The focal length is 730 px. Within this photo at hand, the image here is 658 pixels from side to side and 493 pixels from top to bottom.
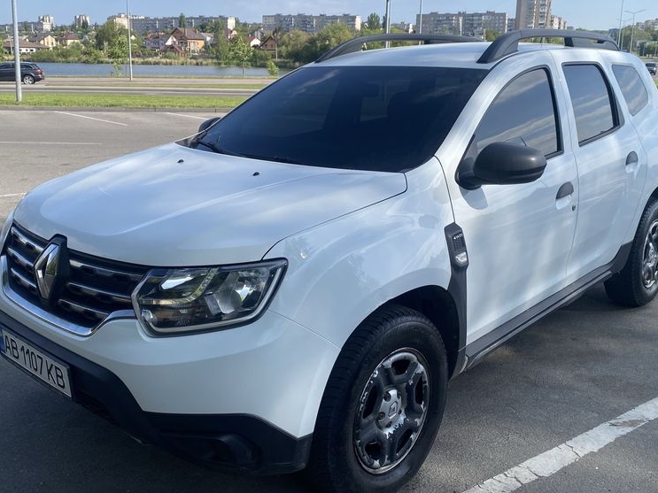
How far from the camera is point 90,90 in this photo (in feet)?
117

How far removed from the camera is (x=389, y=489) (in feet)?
9.42

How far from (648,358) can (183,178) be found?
294 cm

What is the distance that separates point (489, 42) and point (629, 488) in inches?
96.6

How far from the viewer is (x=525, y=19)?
60.7m

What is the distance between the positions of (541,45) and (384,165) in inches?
67.1

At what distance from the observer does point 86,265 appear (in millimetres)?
2568

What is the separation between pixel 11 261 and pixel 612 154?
3.27 metres

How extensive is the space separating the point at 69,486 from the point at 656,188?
402cm

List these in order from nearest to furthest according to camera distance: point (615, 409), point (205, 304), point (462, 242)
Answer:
point (205, 304) → point (462, 242) → point (615, 409)

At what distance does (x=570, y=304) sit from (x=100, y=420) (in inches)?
133

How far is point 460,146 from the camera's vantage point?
317cm

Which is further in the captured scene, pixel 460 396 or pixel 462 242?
pixel 460 396

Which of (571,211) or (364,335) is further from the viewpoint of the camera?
(571,211)

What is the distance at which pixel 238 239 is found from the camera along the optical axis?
2432mm

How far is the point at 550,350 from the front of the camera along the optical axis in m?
4.44

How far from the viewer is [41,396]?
3.74m

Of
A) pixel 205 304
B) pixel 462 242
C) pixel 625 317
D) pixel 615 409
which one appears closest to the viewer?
pixel 205 304

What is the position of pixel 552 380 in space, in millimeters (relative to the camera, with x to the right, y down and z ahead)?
(1228, 734, 4027)

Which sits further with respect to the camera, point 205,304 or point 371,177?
point 371,177

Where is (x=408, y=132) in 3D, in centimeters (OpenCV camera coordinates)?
(37, -53, 334)

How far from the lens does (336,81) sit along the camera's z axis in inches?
159

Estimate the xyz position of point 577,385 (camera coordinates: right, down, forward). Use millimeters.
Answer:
(1349, 752, 3967)
